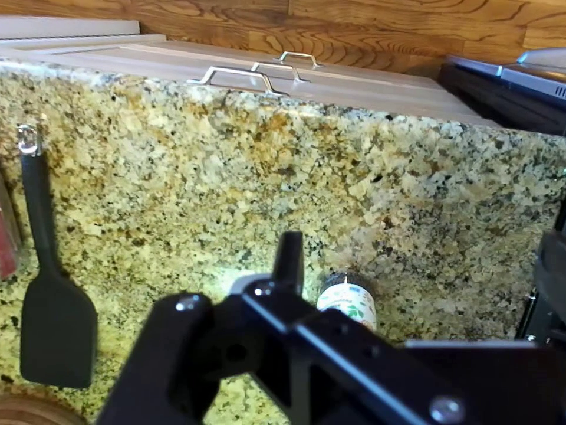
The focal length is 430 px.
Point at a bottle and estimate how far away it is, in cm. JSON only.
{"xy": [346, 300], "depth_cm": 45.3}
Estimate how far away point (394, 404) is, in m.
0.071
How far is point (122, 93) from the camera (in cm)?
44.1
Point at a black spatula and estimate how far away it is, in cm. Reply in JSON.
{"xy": [56, 319], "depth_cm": 54.2}
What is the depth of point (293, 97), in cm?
45.6
